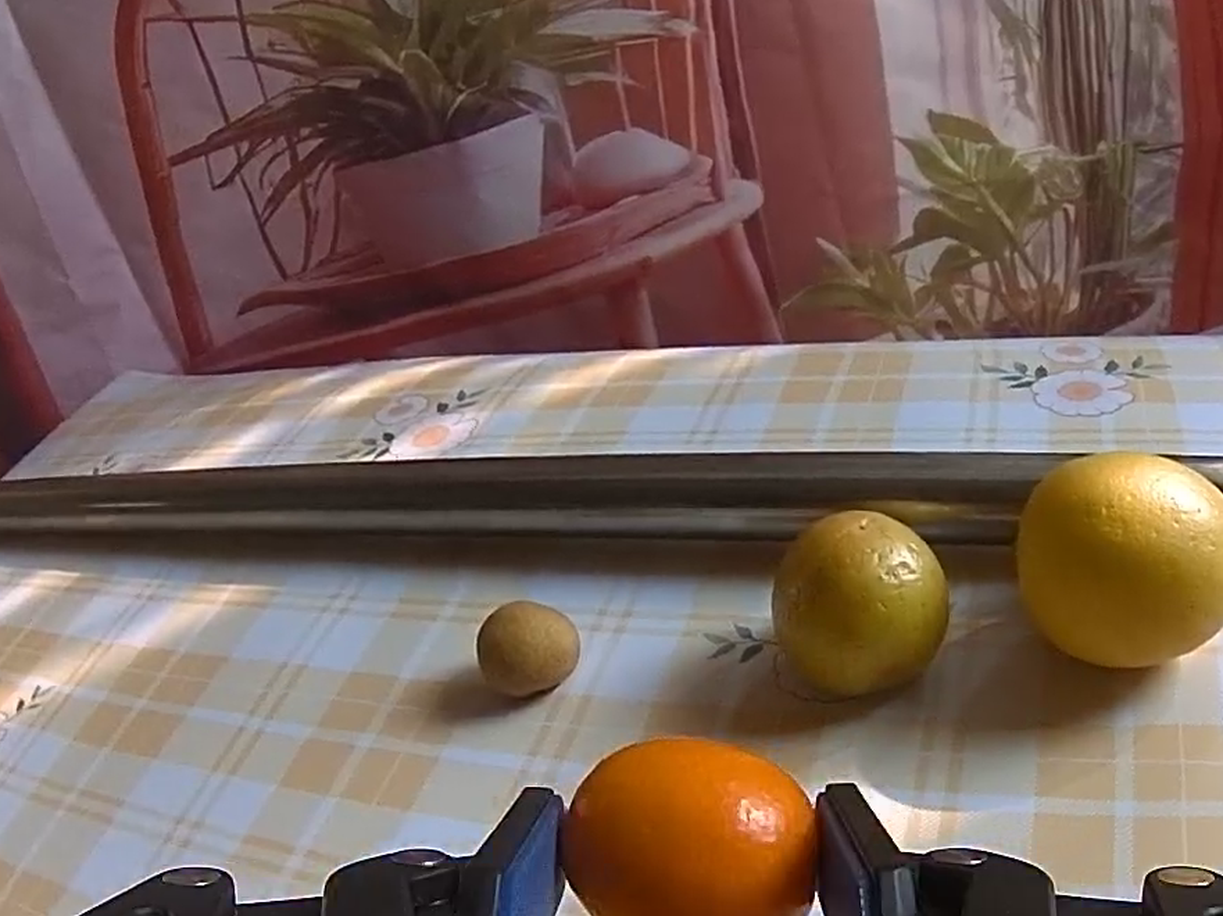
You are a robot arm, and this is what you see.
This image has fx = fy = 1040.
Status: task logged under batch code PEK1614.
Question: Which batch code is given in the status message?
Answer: The batch code is PEK1614.

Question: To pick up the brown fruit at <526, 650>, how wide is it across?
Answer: 30mm

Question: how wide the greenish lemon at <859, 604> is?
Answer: 46mm

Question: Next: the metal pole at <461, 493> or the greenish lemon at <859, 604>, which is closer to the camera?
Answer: the greenish lemon

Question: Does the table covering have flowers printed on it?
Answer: Yes, it does.

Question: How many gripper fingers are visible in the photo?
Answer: Two gripper fingers are visible.

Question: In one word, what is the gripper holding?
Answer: Fruit

